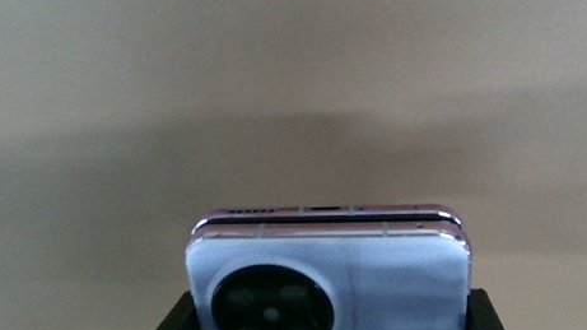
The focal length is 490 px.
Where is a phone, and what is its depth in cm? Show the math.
Location: (331, 319)
Edge pixels: (199, 316), (465, 316)
Apparent span = 465 - 199 = 266 px
Real span ≈ 7.2 cm
Distance = focal length × real span / apparent span = 490 × 7.2 / 266 = 13.3 cm
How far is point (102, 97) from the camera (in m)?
0.21
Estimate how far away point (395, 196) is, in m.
0.23
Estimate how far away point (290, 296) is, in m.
0.13
